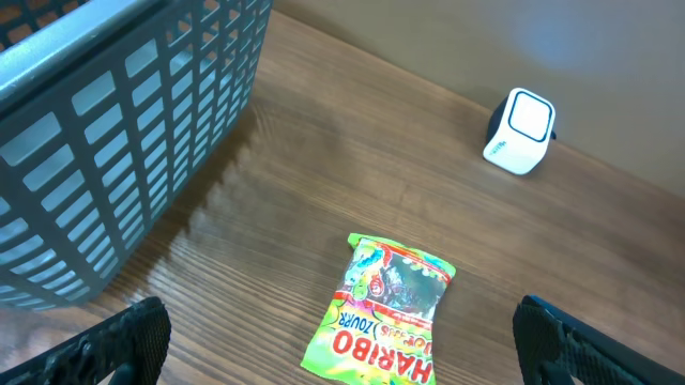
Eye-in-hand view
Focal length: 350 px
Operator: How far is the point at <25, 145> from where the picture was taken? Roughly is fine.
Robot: Roughly 6 inches.
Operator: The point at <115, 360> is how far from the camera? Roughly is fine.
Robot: Roughly 3 inches.
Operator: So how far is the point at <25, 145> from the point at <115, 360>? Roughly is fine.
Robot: Roughly 5 inches.
